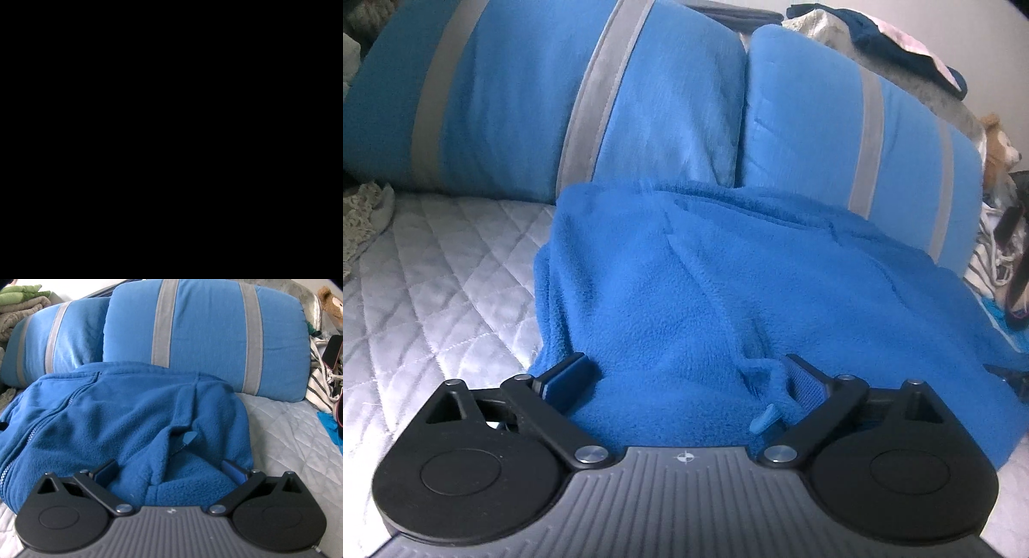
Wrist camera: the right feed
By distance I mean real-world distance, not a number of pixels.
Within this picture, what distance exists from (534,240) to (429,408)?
0.949ft

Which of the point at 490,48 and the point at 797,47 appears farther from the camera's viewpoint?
the point at 797,47

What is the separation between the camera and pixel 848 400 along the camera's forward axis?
7.7 cm

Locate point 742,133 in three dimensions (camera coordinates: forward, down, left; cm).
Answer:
(39.9, -19.7, -7.6)

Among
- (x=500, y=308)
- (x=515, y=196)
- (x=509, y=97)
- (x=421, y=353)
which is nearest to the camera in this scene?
(x=421, y=353)

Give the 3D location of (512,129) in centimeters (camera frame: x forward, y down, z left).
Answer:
(29.9, -17.1, 20.2)

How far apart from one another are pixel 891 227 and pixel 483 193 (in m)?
0.616

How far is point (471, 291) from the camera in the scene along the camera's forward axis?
0.773ft

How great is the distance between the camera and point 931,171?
440mm

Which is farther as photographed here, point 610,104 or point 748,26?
point 748,26

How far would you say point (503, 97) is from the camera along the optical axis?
0.919 ft

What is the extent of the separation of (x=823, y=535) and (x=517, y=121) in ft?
1.333

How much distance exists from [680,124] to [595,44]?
0.154 meters

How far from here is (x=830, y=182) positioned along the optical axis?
16.38 inches

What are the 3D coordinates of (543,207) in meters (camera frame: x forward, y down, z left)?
(0.369, -0.090, 0.183)

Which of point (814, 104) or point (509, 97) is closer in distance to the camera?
point (509, 97)

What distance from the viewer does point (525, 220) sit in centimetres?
34.6

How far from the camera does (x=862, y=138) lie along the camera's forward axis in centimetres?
40.6

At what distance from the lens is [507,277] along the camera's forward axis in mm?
266

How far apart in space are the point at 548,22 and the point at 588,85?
115mm

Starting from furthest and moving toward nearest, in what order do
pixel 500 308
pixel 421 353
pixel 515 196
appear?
pixel 515 196 → pixel 500 308 → pixel 421 353

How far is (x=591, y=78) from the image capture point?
0.307 m

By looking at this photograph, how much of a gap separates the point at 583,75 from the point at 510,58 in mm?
99
